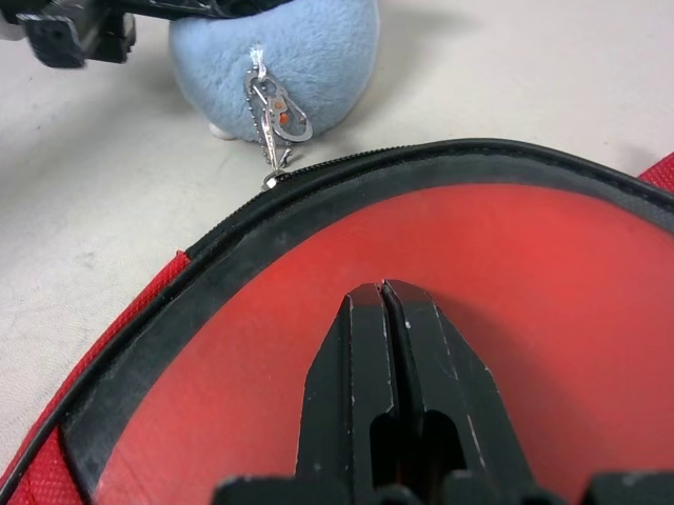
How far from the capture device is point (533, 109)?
0.17 meters

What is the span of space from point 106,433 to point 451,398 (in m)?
0.08

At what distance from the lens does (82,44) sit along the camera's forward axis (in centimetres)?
12.8

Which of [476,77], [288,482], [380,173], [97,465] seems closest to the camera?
[288,482]

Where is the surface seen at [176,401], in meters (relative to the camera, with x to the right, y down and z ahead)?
(-0.035, 0.034, 0.094)

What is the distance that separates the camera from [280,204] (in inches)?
4.62

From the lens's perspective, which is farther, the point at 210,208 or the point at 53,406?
the point at 210,208

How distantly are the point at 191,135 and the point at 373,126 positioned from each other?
7.9cm

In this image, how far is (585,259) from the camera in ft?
0.35

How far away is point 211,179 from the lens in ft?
0.54

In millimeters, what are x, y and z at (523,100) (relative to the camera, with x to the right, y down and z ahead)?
(81, -64, 174)

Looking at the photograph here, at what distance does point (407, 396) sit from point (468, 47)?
18.6 cm

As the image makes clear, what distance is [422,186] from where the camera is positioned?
12.3 cm

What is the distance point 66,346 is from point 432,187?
12.5 cm

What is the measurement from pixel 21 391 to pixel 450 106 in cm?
18.6

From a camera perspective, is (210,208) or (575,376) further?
(210,208)

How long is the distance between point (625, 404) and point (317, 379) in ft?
0.23

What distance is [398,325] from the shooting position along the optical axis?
3.04 inches

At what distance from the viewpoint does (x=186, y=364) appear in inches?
3.89

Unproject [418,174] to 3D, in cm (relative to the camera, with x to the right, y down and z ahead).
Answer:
(2.6, -2.3, 12.5)

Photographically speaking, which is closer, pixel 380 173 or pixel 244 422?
pixel 244 422

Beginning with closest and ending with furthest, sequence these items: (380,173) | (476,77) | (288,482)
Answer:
(288,482), (380,173), (476,77)

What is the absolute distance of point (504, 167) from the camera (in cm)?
12.6
